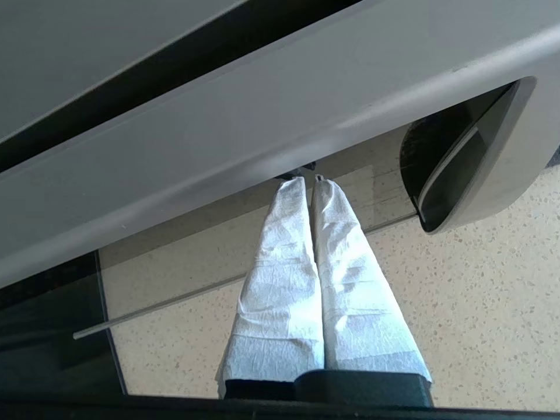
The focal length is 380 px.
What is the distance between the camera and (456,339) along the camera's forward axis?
0.336 m

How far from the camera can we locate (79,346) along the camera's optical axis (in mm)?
395

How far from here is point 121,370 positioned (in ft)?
1.290

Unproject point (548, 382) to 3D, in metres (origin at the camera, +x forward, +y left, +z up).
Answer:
(0.316, -0.225, -0.145)

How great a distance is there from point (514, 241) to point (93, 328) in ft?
1.424

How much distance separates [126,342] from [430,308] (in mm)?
312

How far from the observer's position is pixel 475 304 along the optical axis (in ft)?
1.108

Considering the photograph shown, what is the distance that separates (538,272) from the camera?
1.089 ft

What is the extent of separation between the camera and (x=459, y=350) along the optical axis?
0.334 meters

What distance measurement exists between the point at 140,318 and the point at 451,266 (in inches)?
12.50

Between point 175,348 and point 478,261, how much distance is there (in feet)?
1.009

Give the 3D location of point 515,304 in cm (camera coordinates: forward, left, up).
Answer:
(33.1, -20.7, -8.3)

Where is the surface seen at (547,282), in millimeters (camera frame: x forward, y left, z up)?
(329, -233, -63)

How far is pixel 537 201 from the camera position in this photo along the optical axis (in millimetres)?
342

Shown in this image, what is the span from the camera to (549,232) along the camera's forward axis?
1.102 ft

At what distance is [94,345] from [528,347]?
1.390ft

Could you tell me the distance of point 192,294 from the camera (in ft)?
1.277

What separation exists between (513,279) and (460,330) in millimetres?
65
